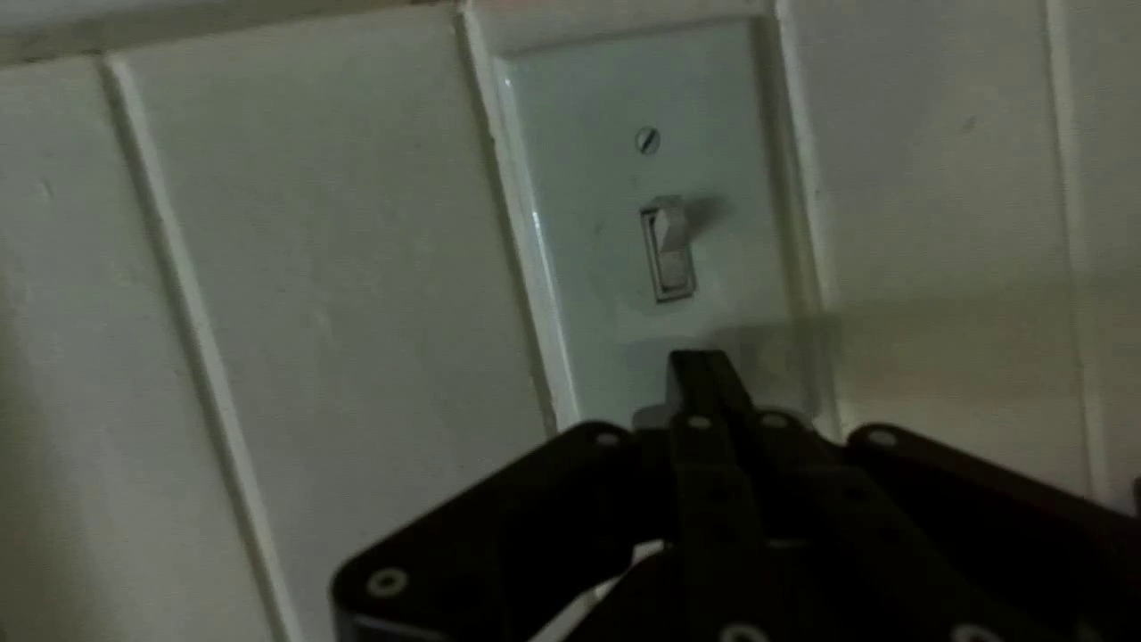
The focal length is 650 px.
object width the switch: 0.012 m
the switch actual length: 0.028 m
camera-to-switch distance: 0.174 m
